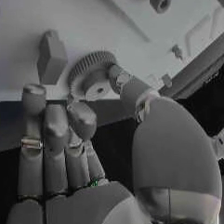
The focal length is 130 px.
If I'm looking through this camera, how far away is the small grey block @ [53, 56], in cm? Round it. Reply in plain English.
About 6 centimeters from the camera.
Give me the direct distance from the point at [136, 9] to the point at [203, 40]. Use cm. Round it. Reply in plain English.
Just about 22 centimeters.
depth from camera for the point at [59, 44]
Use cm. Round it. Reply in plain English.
About 7 centimeters from the camera.
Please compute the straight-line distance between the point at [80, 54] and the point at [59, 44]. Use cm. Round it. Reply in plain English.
approx 4 centimeters
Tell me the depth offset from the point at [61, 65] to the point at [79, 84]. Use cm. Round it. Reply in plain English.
By about 5 centimeters.
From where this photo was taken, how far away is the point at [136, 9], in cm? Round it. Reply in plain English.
It's 8 centimeters away.
